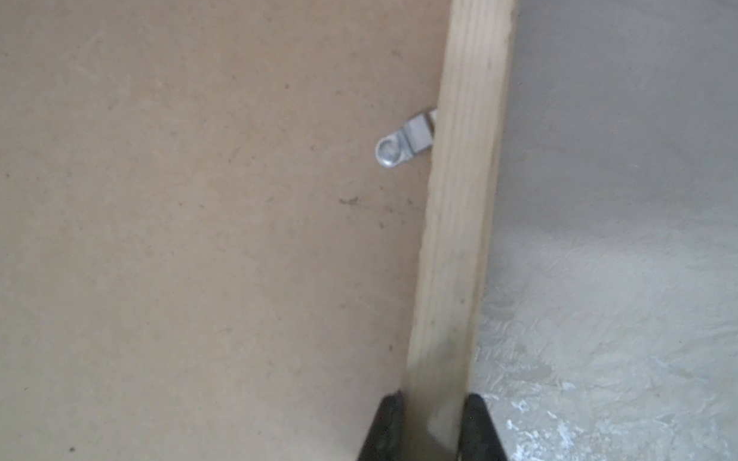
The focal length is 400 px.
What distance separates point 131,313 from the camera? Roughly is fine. 20 centimeters.
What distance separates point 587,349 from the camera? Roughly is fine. 16 centimeters.
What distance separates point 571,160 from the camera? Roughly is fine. 15 centimeters.
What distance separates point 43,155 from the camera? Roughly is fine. 20 centimeters.
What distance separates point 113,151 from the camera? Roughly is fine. 19 centimeters.
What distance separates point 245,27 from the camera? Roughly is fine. 18 centimeters.
